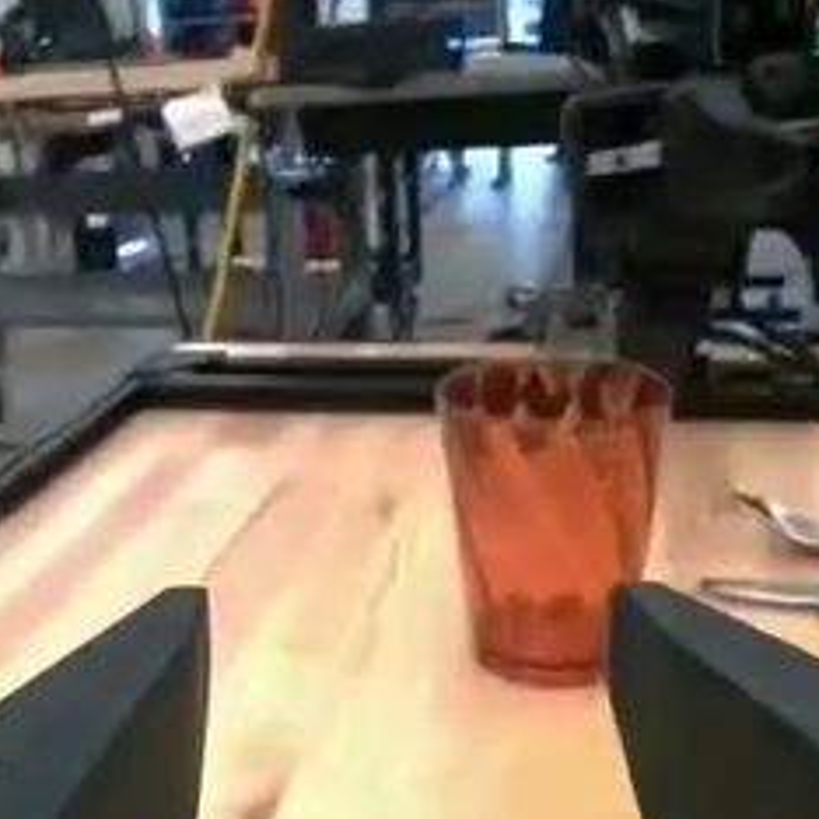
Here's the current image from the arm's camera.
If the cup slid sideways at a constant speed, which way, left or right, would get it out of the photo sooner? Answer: right
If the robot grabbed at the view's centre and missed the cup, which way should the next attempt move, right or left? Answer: right
